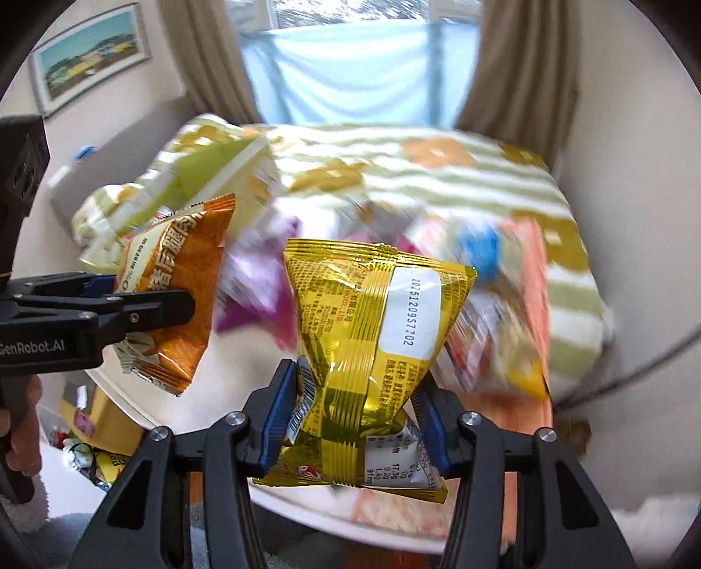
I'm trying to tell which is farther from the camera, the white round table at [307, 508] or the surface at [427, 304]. the white round table at [307, 508]
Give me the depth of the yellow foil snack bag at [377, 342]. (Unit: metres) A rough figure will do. about 0.09 metres
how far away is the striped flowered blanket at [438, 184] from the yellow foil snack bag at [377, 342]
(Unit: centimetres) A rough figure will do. about 75 centimetres
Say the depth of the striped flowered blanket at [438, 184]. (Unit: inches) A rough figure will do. about 28 inches
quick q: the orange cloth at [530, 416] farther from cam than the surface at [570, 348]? nope
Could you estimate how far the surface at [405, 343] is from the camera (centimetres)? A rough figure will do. about 9 centimetres
